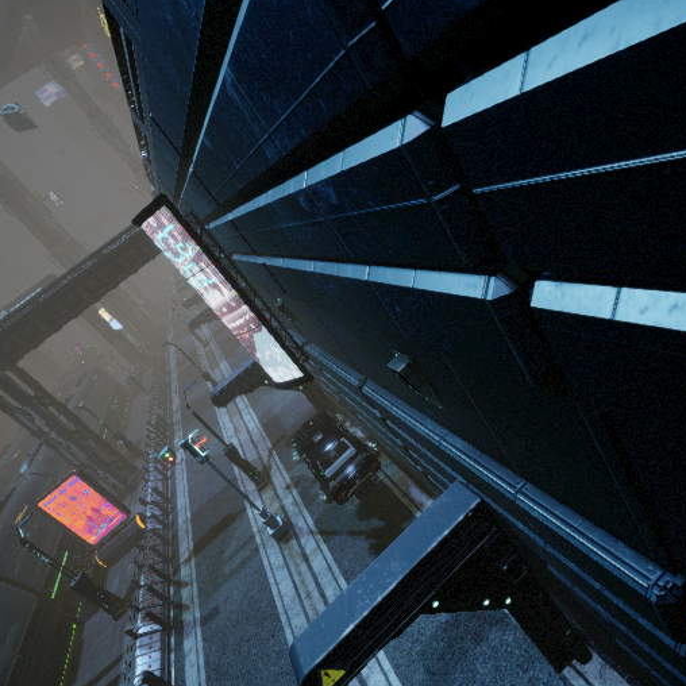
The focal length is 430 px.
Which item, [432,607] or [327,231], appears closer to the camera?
[327,231]

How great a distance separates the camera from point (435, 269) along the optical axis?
112 inches

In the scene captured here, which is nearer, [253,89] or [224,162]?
[253,89]

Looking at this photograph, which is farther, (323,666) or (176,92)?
(323,666)

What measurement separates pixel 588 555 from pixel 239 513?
54.8ft

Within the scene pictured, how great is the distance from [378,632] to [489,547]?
2029mm

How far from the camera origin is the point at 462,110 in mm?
1608

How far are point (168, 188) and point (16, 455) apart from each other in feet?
117

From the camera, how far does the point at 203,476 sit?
909 inches

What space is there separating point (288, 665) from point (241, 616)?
2.92m

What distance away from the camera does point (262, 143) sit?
347 centimetres

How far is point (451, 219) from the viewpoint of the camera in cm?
213

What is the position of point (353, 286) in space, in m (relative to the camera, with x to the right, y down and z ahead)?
(0.10, -0.54, 4.22)

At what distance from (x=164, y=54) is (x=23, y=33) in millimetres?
79107

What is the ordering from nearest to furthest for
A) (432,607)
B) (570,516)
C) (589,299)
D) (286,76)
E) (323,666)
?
(589,299) → (286,76) → (570,516) → (323,666) → (432,607)

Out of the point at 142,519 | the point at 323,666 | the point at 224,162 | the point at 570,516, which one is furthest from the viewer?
the point at 142,519

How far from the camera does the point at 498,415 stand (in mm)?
4097

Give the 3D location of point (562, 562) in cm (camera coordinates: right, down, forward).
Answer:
(259, 259, 516)

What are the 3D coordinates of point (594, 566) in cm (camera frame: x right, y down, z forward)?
(242, 215, 421)

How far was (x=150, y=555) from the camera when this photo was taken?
18789mm

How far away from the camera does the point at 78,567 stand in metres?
21.7

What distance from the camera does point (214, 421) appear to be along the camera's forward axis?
28.1 m

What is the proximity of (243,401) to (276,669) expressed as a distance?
1749 centimetres
